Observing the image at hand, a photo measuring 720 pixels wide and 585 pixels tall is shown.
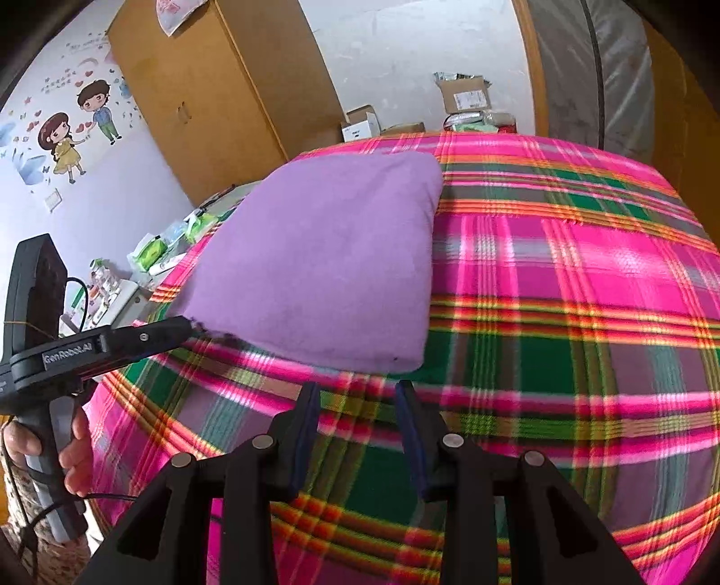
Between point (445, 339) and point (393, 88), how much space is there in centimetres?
137.2

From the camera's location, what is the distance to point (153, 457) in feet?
0.531

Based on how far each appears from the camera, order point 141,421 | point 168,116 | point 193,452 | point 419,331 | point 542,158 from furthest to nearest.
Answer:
1. point 168,116
2. point 542,158
3. point 141,421
4. point 193,452
5. point 419,331

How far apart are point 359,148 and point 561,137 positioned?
137.2 cm

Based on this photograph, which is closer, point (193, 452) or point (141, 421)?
point (193, 452)

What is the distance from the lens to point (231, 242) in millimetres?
221

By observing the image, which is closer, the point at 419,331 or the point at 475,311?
the point at 419,331

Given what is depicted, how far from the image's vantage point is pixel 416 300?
13.3cm

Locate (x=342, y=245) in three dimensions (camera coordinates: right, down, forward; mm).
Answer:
(-10, -46, 175)

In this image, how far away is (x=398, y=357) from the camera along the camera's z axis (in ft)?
0.400

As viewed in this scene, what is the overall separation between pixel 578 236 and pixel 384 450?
0.764ft

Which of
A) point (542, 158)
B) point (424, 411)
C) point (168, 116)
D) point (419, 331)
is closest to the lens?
point (424, 411)

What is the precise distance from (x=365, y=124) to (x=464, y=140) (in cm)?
96.8

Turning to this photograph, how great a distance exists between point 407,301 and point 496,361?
0.064m

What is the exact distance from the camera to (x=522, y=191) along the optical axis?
23.9cm

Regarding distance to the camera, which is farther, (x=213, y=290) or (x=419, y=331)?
(x=213, y=290)

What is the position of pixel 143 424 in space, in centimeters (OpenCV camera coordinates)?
(-20.2, 10.2, 18.8)

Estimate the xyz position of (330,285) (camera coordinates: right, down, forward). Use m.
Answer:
(-0.016, -0.018, 0.158)

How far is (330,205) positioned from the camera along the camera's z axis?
0.676ft

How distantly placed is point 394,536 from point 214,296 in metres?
0.195

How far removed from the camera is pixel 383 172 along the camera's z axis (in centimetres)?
21.4

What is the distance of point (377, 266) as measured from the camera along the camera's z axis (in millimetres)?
153

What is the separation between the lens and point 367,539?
0.102 m
